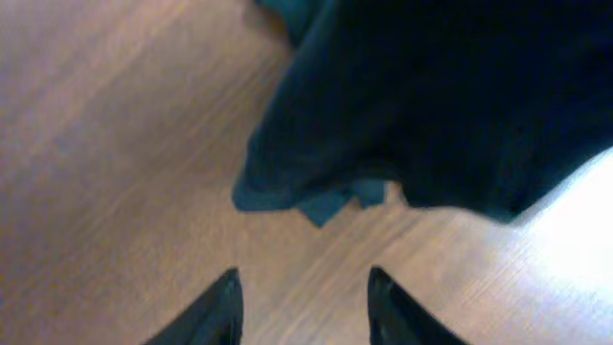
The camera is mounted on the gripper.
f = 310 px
Operator: Give the depth of the spot at [502, 274] relative to the camera.
Robot: 24 cm
Operator: Give the depth of the spot at [464, 246] relative to the camera.
Robot: 24 cm
Operator: Give the depth of the spot at [235, 312] relative to the camera.
Robot: 9 cm
Operator: Give the depth of the spot at [242, 158] relative to the camera.
Robot: 26 cm
Operator: Give the depth of the spot at [159, 215] relative to the camera.
Robot: 26 cm
Operator: Give the depth of the spot at [209, 108] relative to the camera.
Robot: 26 cm
